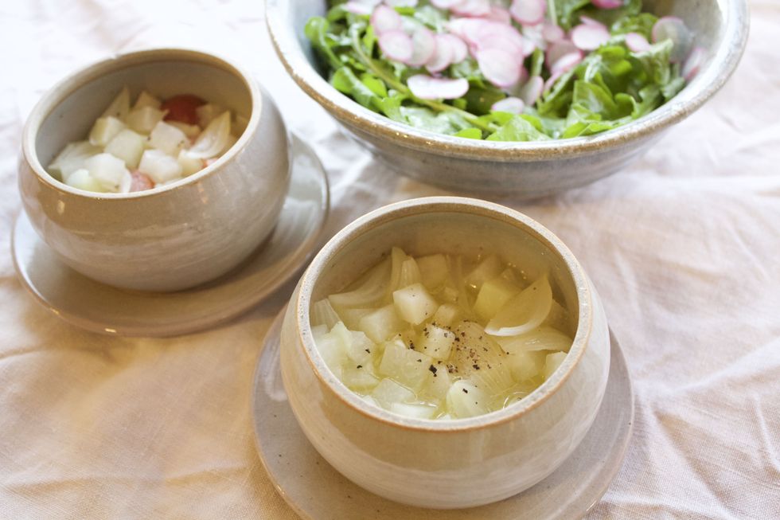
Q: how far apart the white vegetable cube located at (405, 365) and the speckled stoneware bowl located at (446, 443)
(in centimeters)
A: 5.5 cm.
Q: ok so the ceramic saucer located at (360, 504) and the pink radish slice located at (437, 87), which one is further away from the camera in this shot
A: The pink radish slice.
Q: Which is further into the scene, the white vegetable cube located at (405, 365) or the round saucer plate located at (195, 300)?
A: The round saucer plate.
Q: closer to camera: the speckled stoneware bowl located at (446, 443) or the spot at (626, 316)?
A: The speckled stoneware bowl located at (446, 443).
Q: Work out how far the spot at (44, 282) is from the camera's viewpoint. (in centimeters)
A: 54.7 cm.
